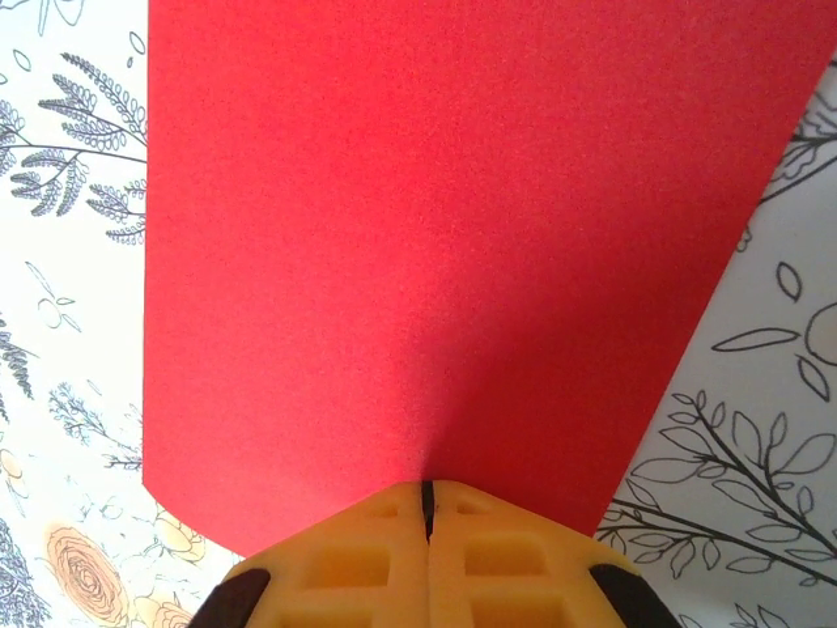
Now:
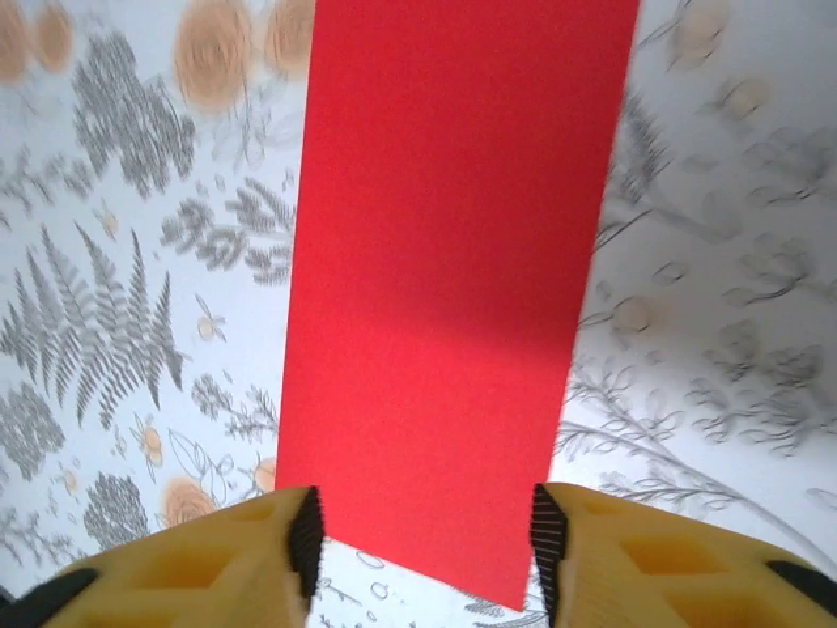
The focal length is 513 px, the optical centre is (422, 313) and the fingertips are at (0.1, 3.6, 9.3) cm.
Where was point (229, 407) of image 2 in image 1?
[104, 432]
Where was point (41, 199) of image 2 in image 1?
out of view
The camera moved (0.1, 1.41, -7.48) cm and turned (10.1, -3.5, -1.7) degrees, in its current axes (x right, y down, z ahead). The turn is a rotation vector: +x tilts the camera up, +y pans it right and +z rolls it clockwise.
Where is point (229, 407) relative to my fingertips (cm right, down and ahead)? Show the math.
In image 1: (104, 432)
Lens distortion: small
Corrected for the turn = (104, 432) rotated by (-10.1, 3.5, 1.7) degrees = (125, 517)
Disparity in y = 517 - 407 = 110 px
Pixels from centre = 517 - 313 = 204 px
Depth = (focal length * move down - pixels from centre * move ahead) / disparity = (513 * 1.41 - 204 * (-7.48)) / 110 = (723.33 - (-1525.92)) / 110 = 2249.25 / 110 = 20.4 cm
Right of the camera = (x - centre x) * depth / focal length = (229 - 422) * 20.4 / 513 = -7.7 cm
Down from the camera = (y - centre y) * depth / focal length = (407 - 313) * 20.4 / 513 = 3.7 cm
Offset = (right, down, depth) - fingertips = (-7.7, 3.7, 20.4) - (0.1, 3.6, 9.3) = (-7.8, 0.1, 11.1) cm
Between the fingers? no
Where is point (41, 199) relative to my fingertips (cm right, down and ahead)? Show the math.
In image 1: out of view, so can't triangulate
Estimated depth ≈ 25.1 cm
Right of the camera ≈ -19.0 cm
Down from the camera ≈ -5.7 cm
Offset = (right, down, depth) - fingertips = (-19.0, -5.7, 25.1) - (0.1, 3.6, 9.3) = (-19.1, -9.3, 15.8) cm
Between the fingers? no
